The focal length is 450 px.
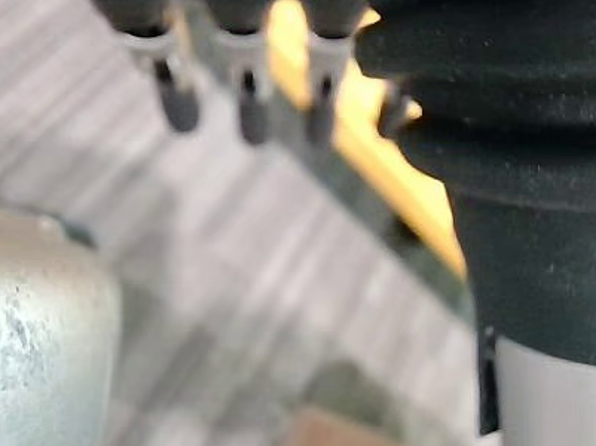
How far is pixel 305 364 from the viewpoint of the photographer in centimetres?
60.7

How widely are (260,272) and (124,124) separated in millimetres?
253

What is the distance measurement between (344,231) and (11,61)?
0.469 m

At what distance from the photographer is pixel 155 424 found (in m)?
0.497

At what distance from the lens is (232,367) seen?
0.554 metres

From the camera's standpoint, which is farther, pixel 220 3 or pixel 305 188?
pixel 305 188

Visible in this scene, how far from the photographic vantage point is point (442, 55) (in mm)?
58

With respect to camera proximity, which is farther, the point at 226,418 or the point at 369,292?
the point at 369,292

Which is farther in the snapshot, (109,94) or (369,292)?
(369,292)

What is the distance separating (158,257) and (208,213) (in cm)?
8.6

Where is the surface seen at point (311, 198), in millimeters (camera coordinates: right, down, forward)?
(18, -35, 646)

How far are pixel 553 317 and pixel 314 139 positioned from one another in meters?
0.119

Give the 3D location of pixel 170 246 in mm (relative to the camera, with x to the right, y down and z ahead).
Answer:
(-157, 28, 533)

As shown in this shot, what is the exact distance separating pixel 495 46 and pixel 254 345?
556 mm

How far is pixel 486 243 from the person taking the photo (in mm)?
69

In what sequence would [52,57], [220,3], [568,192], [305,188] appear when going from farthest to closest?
1. [305,188]
2. [52,57]
3. [220,3]
4. [568,192]

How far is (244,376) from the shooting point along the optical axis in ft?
1.838

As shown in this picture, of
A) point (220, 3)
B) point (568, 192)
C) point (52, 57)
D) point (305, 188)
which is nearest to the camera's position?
point (568, 192)

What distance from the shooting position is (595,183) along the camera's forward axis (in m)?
0.053

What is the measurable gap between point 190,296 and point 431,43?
51.5cm

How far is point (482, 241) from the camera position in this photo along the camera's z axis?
69mm

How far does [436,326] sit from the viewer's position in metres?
0.736

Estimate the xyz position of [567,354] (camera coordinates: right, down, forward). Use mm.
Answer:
(37, 18, 64)
